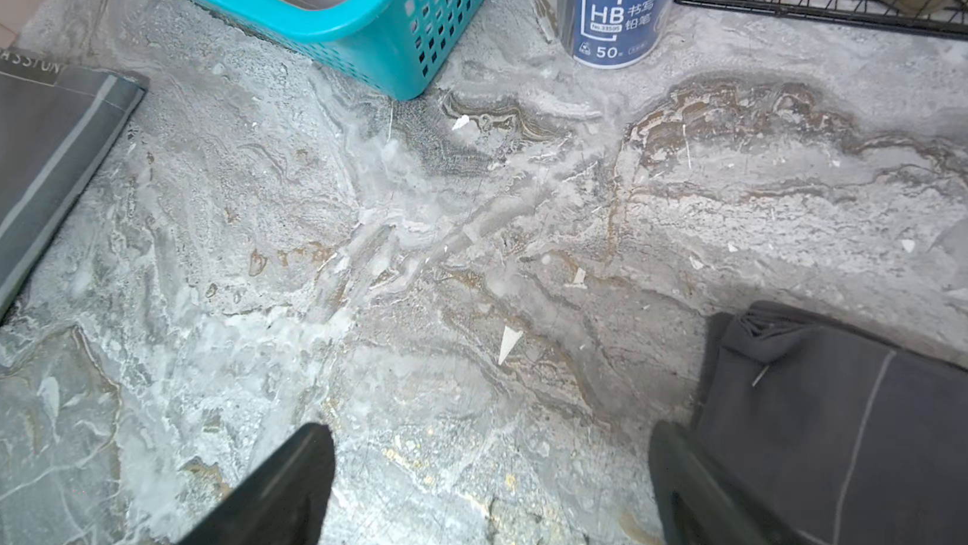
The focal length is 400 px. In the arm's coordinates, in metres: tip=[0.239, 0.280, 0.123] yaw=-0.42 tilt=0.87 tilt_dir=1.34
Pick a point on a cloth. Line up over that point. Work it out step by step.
Cloth: pixel (921, 469)
Spot straight below the gripper: (551, 417)
Gap right in the picture: about 0.141 m
Gap up in the picture: about -0.012 m
Picture right, in the arm's axes = (cos(yaw), sin(yaw)) = (cos(-0.42), sin(-0.42)) = (0.913, -0.408)
Picture up, in the arm's axes = (-sin(yaw), cos(yaw)) = (0.408, 0.913)
Move = gap right * picture right + gap up * picture up = 0.141 * (0.913, -0.408) + (-0.012) * (0.408, 0.913) = (0.124, -0.068) m
New position = tip + move = (0.239, 0.280) + (0.124, -0.068) = (0.363, 0.212) m
Distance to move = sqrt(0.124^2 + (-0.068)^2) = 0.141 m
Lined up before the move (within 0.02 m)? 0.141 >= 0.02, so no
